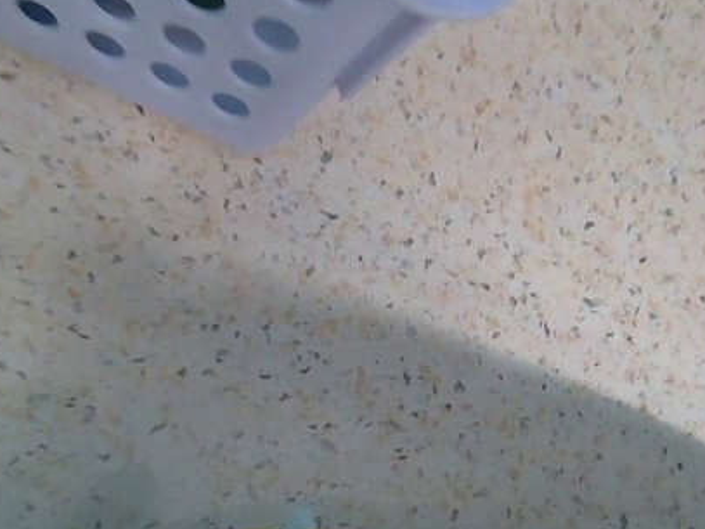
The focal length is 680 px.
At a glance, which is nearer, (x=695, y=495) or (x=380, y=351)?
(x=380, y=351)

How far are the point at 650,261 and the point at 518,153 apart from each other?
0.059m

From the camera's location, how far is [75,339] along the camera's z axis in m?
0.146

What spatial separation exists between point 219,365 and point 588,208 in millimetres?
133

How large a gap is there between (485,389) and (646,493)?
0.213 ft

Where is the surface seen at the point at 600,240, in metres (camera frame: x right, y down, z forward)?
(0.079, -0.007, 0.226)

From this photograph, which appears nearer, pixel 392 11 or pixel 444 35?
pixel 392 11

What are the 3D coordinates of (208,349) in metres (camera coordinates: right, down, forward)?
(-0.035, 0.021, 0.160)

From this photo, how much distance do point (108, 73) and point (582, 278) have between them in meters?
0.151

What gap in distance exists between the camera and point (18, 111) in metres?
0.153

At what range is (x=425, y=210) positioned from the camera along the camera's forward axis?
0.199 meters

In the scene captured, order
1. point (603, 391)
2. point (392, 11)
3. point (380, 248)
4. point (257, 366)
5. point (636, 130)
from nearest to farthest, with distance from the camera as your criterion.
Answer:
point (392, 11)
point (257, 366)
point (380, 248)
point (603, 391)
point (636, 130)

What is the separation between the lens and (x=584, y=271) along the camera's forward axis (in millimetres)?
220

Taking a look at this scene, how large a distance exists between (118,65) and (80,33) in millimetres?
11

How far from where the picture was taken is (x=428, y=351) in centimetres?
18.7

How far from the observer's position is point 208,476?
5.98 inches

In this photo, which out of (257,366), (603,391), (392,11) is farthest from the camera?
(603,391)

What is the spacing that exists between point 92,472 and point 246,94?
8.9cm

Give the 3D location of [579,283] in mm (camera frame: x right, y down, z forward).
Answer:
(70, 6, 218)

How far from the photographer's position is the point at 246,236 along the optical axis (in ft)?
0.563

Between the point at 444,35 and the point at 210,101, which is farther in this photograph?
the point at 444,35

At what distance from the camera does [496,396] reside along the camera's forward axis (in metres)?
0.193

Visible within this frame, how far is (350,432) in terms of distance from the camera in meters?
0.171
